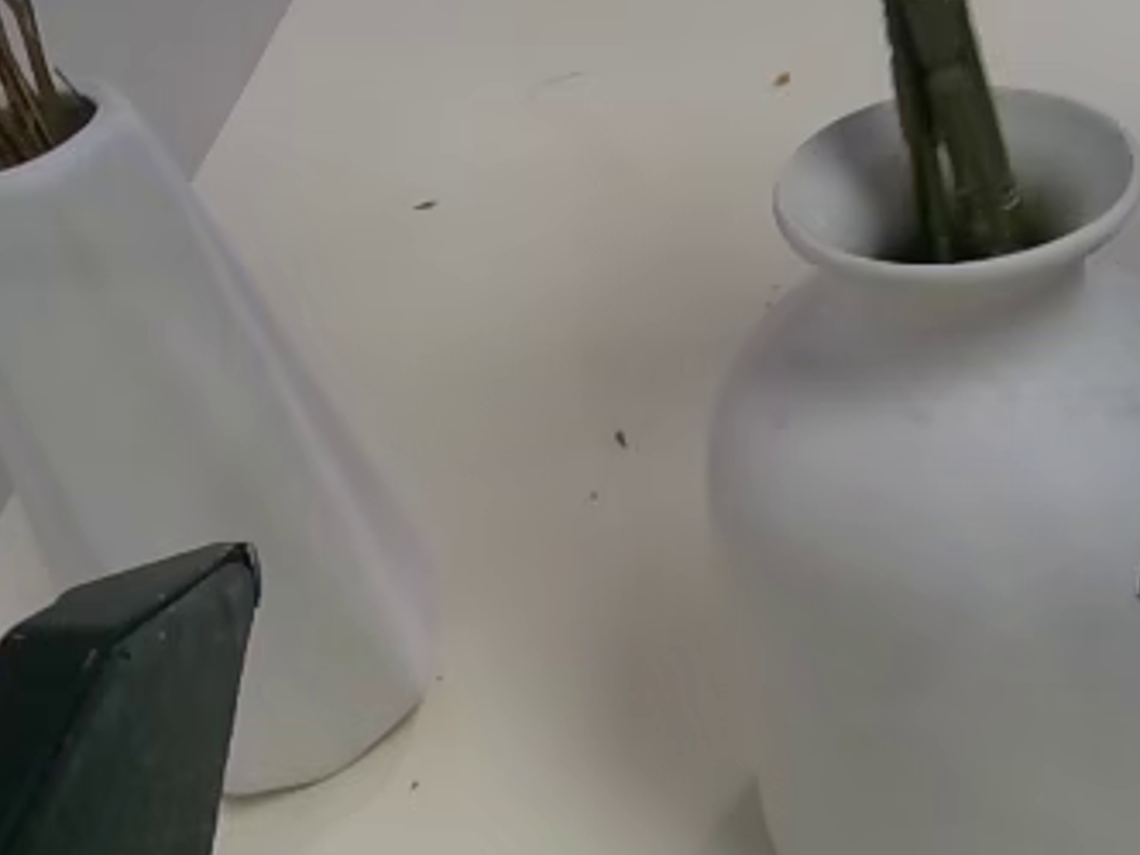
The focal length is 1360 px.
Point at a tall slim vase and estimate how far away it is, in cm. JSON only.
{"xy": [176, 489], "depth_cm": 24.6}
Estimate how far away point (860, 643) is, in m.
0.19
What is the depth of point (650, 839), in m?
0.26
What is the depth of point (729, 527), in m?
0.20
